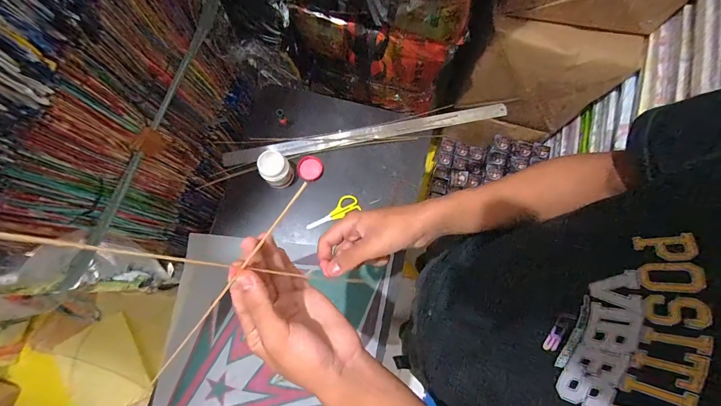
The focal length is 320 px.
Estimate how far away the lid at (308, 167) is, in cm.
69.3
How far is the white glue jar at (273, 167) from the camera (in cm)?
64.4
